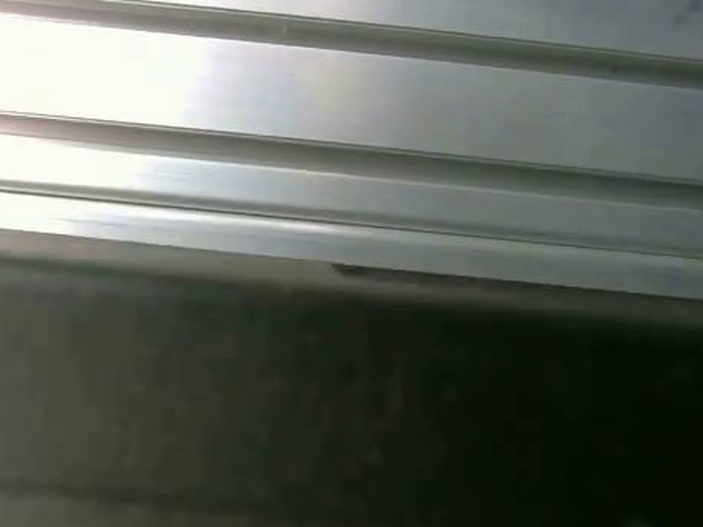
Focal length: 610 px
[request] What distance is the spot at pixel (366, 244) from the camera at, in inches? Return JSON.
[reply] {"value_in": 8.0}
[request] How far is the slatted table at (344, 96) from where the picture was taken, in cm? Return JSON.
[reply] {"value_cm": 20.1}
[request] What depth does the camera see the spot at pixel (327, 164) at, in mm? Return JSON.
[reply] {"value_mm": 204}
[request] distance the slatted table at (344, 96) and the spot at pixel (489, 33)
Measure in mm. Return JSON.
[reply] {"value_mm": 53}
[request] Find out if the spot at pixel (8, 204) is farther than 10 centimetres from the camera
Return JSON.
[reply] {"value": true}
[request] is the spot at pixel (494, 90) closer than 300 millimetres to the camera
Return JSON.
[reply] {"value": true}
